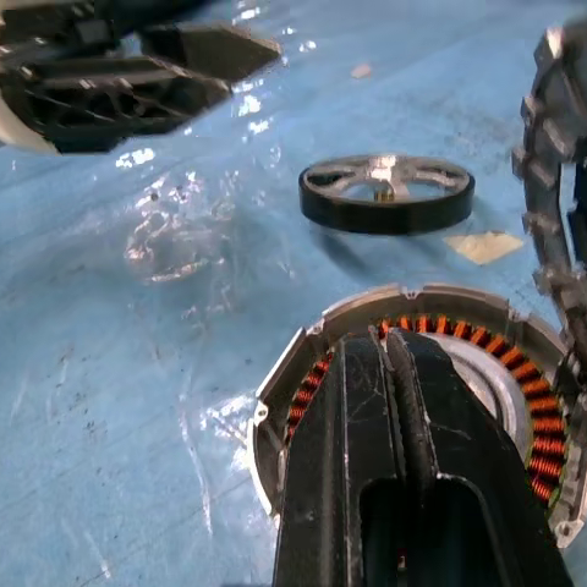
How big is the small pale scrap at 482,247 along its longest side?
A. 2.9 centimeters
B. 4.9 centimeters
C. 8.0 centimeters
A. 2.9 centimeters
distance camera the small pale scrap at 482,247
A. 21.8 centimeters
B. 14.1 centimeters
A. 21.8 centimeters
